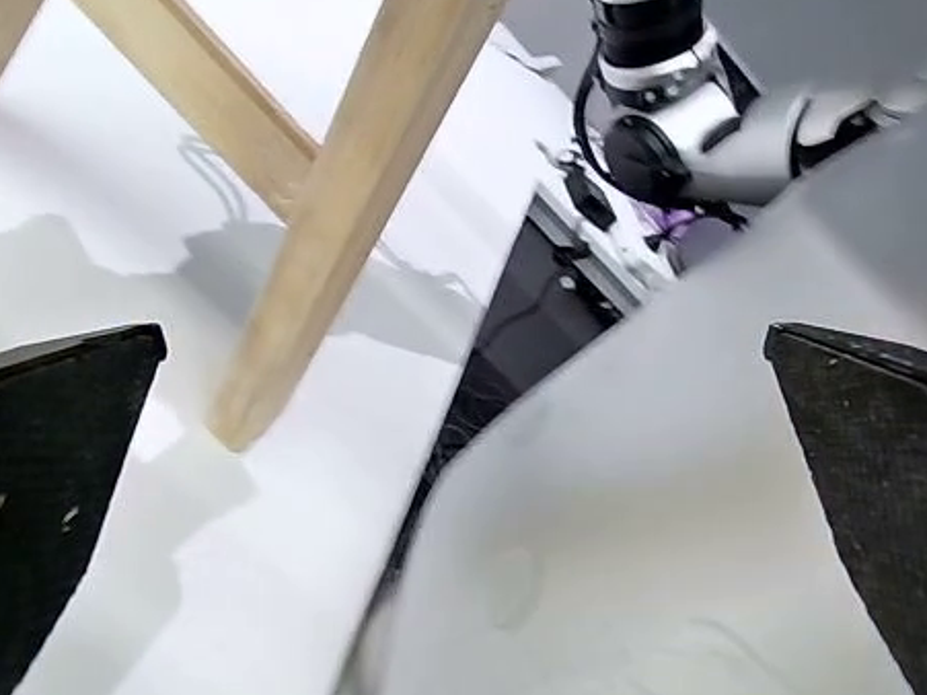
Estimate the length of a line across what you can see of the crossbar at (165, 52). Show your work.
Actual span ~ 2.8 cm
Edges: (142, 74), (201, 19)
Span in pixels = sqrt((201 - 142)**2 + (74 - 19)**2) = 81 px
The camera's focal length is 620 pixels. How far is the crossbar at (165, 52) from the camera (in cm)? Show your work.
Depth = focal length * actual span / span in pixels = 620 * 2.8 / 81 = 21.4 cm
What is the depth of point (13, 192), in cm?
23.9
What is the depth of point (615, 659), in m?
0.15
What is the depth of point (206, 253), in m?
0.29
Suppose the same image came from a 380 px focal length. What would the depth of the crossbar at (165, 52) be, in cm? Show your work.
Depth = focal length * actual span / span in pixels = 380 * 2.8 / 81 = 13.1 cm
